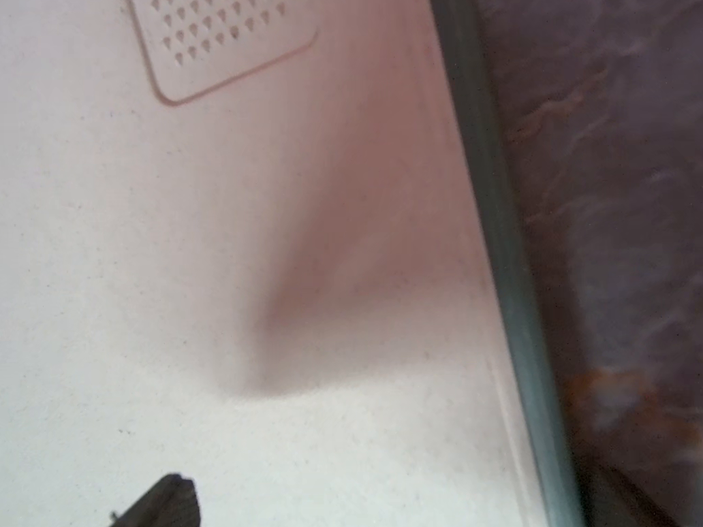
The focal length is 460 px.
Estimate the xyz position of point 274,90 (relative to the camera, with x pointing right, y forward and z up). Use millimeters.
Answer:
(-16, 96, 34)

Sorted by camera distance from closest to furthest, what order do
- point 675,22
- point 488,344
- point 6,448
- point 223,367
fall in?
point 675,22, point 488,344, point 223,367, point 6,448

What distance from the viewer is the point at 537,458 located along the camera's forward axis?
0.09 metres

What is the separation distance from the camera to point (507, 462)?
98 mm

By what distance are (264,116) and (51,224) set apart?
68mm

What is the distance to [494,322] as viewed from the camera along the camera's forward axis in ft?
0.31

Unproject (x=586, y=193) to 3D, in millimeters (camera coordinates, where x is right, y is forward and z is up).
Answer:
(44, 81, 12)

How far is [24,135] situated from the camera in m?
0.12

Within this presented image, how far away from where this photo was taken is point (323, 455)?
0.12 meters

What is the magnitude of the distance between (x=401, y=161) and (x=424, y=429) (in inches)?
2.21

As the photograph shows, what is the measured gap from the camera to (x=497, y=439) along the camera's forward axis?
9.8 centimetres

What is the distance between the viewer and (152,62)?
10.2cm

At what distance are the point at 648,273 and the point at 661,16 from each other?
0.134ft

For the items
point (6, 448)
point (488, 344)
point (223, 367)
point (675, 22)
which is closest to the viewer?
point (675, 22)

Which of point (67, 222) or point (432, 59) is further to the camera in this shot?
point (67, 222)

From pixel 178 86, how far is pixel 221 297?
4.6 cm

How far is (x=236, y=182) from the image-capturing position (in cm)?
10.4

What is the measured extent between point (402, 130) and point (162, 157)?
5.6 centimetres

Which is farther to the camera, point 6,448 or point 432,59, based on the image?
point 6,448

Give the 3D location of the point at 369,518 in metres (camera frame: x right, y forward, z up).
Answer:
(0.005, 0.115, -0.058)

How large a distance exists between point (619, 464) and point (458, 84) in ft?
0.26

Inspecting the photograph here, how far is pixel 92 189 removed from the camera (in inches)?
4.59

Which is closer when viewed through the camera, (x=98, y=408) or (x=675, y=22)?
(x=675, y=22)
